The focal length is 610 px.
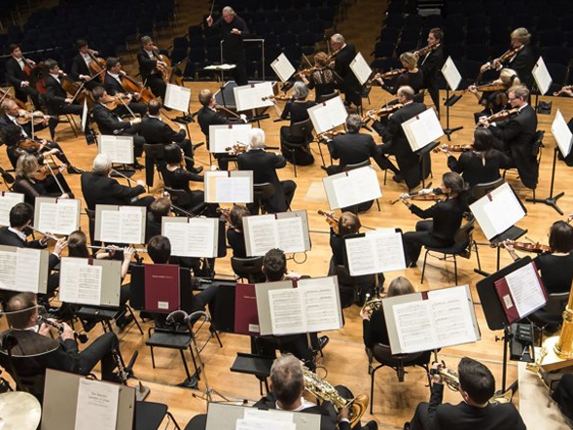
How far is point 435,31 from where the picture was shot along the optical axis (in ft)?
33.9

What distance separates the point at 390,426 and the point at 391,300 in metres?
1.29

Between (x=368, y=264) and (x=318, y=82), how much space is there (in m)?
5.08

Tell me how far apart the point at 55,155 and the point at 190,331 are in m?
5.03

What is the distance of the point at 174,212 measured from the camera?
25.0 ft

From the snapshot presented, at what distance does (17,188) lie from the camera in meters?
7.43

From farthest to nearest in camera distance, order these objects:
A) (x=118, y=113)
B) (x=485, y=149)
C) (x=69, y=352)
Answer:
(x=118, y=113) > (x=485, y=149) > (x=69, y=352)

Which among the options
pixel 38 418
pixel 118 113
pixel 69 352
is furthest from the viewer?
pixel 118 113

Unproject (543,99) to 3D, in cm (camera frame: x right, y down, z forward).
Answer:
(463, -208, 1131)

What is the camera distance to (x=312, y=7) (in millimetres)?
14974

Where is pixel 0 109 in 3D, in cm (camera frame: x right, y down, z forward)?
(-449, -166, 944)

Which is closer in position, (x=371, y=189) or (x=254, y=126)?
(x=371, y=189)

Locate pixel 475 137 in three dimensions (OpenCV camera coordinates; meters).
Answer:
(2.13, -0.88, 7.05)

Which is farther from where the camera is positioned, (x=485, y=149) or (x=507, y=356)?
(x=485, y=149)

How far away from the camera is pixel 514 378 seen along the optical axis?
542 cm

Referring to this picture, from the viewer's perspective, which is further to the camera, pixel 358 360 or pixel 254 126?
pixel 254 126

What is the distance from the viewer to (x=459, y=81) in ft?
30.6

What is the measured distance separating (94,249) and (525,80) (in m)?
7.26

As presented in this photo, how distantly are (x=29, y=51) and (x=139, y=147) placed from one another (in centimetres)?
780

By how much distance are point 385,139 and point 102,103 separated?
4.79m

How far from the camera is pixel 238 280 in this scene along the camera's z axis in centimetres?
630

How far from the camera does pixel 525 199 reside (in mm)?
8320

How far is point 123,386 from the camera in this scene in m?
3.74
